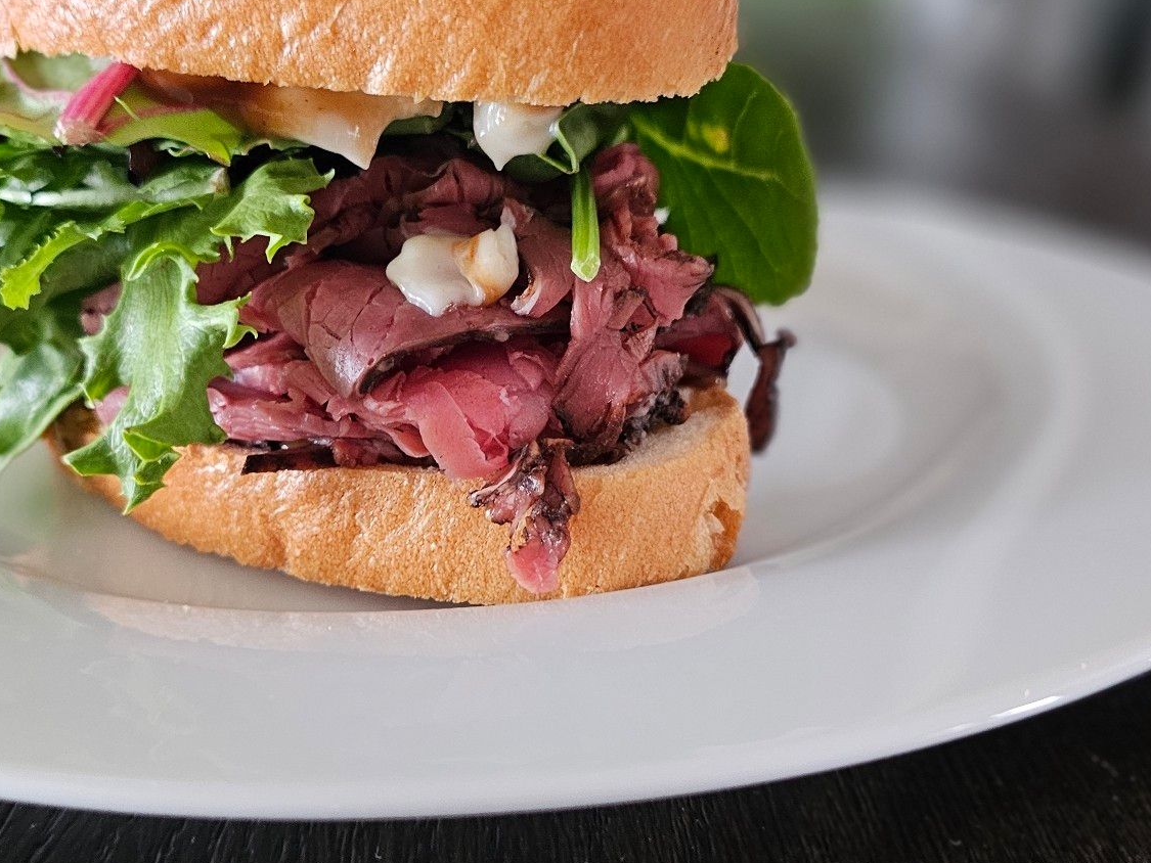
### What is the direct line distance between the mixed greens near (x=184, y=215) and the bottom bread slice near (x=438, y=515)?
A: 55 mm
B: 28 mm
A

